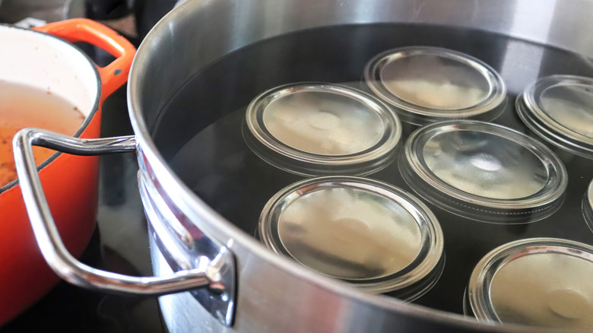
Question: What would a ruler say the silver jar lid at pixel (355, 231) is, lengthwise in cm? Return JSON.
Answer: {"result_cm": 7.6}

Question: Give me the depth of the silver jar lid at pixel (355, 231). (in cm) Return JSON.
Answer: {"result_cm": 34.8}

